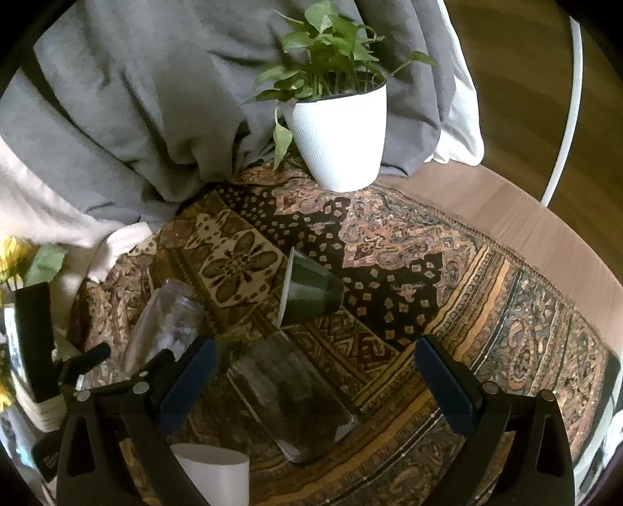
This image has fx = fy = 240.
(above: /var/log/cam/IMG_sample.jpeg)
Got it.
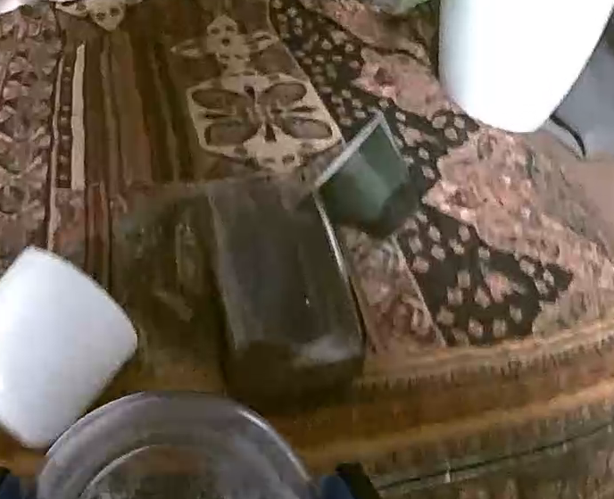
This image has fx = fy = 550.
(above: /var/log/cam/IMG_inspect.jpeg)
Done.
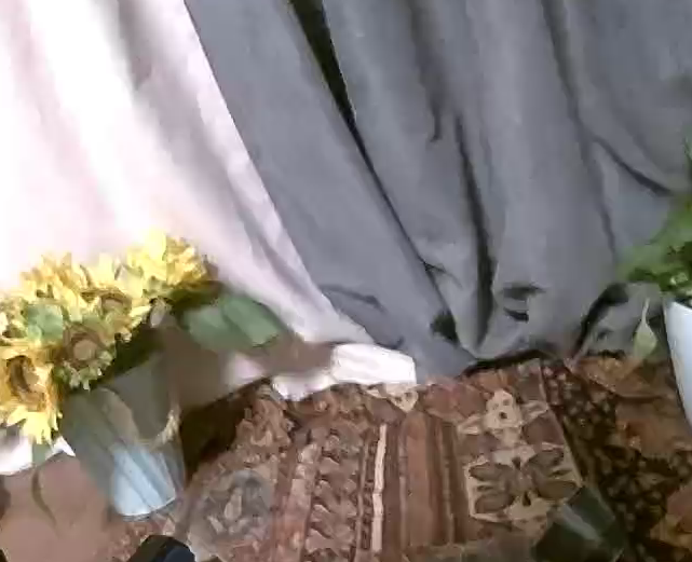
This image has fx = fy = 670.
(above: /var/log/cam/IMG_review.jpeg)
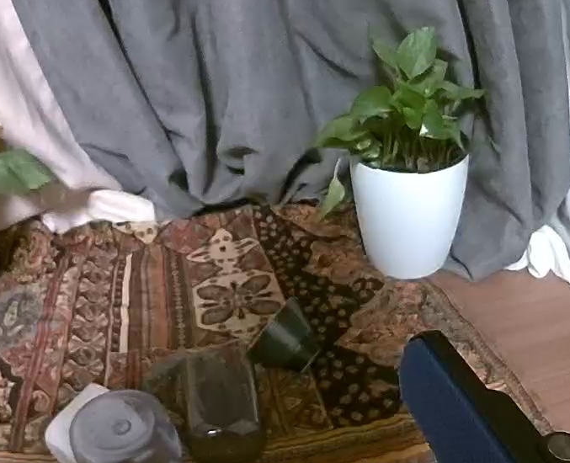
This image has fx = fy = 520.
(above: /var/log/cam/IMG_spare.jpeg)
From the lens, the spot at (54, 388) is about 48.2cm away.
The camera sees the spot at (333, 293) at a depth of 60.8cm.
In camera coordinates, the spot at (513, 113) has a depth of 49.3cm.
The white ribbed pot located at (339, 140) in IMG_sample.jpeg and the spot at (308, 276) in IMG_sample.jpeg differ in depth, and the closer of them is the spot at (308, 276) in IMG_sample.jpeg.
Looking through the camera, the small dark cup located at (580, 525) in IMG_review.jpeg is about 42.6cm away.
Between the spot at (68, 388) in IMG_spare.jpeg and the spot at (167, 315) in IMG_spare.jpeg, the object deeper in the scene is the spot at (167, 315) in IMG_spare.jpeg.
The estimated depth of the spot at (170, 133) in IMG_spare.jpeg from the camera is 65.8cm.
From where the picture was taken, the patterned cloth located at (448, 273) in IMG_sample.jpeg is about 23.1cm away.
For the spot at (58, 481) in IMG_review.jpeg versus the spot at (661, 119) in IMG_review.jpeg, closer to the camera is the spot at (661, 119) in IMG_review.jpeg.
